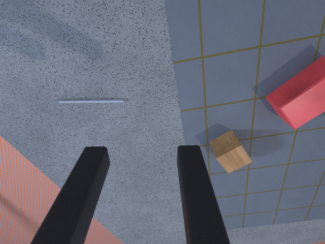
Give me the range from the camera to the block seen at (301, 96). 16.7 cm
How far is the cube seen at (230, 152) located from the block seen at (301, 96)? 8.6 cm
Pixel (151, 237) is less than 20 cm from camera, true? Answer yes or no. no
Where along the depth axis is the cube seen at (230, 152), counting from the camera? 19.8 cm
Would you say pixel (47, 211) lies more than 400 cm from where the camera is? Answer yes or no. no
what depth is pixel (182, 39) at 16.7 cm
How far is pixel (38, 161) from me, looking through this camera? 24.4 cm
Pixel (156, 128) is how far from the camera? 21.9 cm
